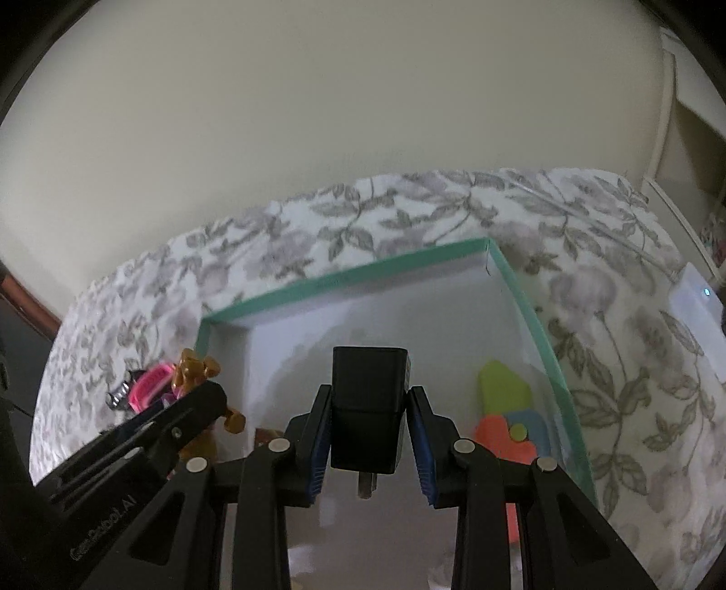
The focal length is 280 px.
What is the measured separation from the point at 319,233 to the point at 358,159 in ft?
0.389

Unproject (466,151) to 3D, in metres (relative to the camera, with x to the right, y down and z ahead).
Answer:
(0.116, -0.199, 0.273)

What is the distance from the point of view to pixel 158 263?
1.097ft

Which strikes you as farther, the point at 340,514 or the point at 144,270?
the point at 144,270

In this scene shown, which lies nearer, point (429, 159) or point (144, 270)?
point (429, 159)

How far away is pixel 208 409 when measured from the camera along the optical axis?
11.2cm

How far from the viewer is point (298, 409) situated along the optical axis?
17.1cm

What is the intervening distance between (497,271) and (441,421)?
0.125 m

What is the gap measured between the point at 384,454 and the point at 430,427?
0.028 metres

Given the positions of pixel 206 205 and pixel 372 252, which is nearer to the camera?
pixel 372 252

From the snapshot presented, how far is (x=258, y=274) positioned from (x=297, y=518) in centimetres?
21.1

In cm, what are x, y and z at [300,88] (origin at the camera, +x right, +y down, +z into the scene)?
(-7.4, -25.3, 22.0)

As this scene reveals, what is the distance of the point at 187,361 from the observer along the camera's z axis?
0.398 feet

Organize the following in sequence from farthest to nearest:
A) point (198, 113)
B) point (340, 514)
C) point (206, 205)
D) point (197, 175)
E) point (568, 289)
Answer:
point (206, 205) > point (197, 175) > point (198, 113) > point (568, 289) > point (340, 514)

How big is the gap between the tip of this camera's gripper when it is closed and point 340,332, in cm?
7.3

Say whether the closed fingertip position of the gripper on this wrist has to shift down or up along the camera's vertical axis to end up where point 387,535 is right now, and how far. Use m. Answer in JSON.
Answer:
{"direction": "down", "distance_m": 0.082}

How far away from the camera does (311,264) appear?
0.789ft

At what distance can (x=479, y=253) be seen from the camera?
18.3 centimetres

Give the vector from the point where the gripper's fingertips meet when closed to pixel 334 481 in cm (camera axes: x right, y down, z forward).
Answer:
(-2.1, 5.8, 1.3)

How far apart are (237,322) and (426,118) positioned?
28.6 cm

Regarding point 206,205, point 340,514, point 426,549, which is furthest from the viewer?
point 206,205

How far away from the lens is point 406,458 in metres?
0.142

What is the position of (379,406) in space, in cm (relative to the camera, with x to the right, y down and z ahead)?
(0.4, 3.3, 10.3)

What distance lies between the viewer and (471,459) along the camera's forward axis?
70 millimetres

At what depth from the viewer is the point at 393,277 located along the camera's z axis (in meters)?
0.194

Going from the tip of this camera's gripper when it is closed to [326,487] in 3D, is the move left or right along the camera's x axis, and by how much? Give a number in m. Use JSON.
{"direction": "left", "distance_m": 0.026}

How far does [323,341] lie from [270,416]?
0.212ft
